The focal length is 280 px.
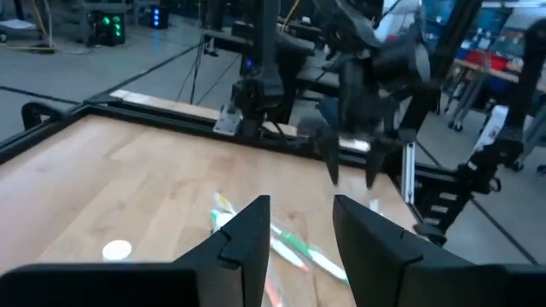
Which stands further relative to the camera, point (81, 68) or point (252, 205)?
point (81, 68)

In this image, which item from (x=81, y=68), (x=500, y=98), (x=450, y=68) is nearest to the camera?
(x=450, y=68)

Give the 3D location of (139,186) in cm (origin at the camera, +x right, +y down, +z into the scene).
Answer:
(-22.2, 4.9, 44.9)

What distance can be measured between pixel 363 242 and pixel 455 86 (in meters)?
5.757

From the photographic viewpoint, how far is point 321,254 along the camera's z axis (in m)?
0.406

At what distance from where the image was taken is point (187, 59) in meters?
4.535

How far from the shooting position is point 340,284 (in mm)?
371

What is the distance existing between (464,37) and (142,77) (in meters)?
3.506

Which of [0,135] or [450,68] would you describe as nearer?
[450,68]

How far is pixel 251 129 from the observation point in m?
0.655

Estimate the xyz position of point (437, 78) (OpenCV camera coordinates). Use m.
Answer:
(0.337, -0.163, 0.571)

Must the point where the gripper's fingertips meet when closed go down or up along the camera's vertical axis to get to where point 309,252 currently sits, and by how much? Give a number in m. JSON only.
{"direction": "down", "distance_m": 0.122}

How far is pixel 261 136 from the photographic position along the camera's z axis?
0.673 meters

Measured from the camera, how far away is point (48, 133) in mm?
506

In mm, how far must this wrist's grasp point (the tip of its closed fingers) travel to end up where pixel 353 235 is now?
29

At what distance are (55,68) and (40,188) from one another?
3397 mm

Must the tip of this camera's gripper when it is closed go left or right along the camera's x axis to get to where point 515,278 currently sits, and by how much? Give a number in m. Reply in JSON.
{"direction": "right", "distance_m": 0.021}

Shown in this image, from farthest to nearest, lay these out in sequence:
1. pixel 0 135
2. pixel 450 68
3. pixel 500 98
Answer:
pixel 500 98
pixel 0 135
pixel 450 68

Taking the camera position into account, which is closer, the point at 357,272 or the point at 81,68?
the point at 357,272

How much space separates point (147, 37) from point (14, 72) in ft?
9.452

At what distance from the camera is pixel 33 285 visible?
0.120 feet

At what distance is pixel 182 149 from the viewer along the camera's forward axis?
57.4 cm

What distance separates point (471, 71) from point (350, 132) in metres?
5.045

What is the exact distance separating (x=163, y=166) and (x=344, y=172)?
394mm

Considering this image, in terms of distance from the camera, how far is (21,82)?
2495mm

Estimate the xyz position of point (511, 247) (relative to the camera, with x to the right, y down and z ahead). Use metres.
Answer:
(1.733, 0.670, 2.007)

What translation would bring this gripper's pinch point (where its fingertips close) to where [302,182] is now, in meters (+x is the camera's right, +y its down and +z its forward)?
(0.046, 0.035, 0.460)
